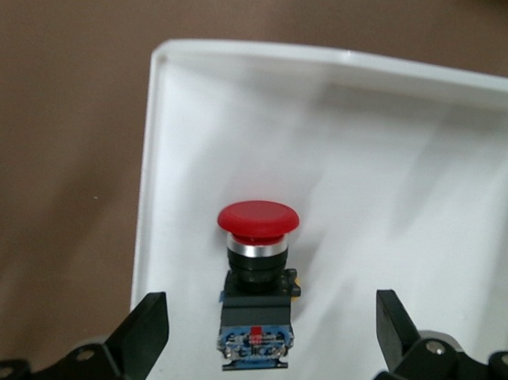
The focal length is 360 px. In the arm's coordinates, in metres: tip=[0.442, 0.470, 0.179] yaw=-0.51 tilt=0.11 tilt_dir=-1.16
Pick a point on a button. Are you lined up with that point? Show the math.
Button: at (259, 268)
Where the gripper would land: (271, 297)
Gap right in the picture ≈ -0.006 m
Gap up in the picture ≈ 0.014 m
Picture right, in the arm's axes = (cos(yaw), sin(yaw)) = (cos(-0.51), sin(-0.51)) = (0.873, -0.488)
Picture up, in the arm's axes = (-sin(yaw), cos(yaw)) = (0.488, 0.873)
Move = gap right × picture right + gap up × picture up = -0.006 × (0.873, -0.488) + 0.014 × (0.488, 0.873) = (0.002, 0.015) m
Goal = tip + move = (0.442, 0.470) + (0.002, 0.015) = (0.444, 0.485) m
Length of the move = √(0.002² + 0.015²) = 0.015 m
Lined up (within 0.02 m)? 0.015 < 0.02, so yes
